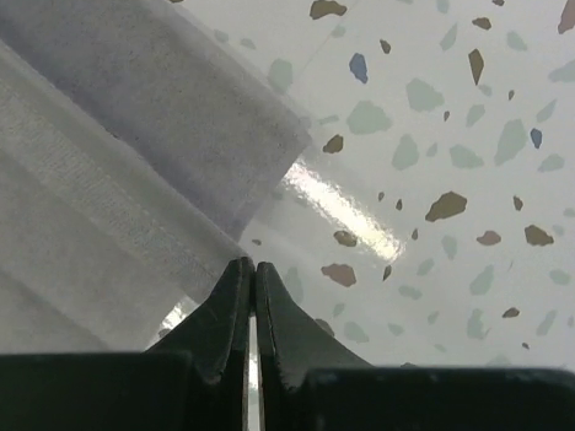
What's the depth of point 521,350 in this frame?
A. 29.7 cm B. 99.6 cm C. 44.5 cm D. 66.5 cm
A
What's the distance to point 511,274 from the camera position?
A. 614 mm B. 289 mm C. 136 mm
B
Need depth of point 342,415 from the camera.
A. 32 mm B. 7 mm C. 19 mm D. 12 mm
A
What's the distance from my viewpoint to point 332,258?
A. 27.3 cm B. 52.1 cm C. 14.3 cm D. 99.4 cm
A
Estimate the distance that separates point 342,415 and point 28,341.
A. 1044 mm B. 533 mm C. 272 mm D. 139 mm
C
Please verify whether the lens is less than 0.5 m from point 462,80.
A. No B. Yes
B
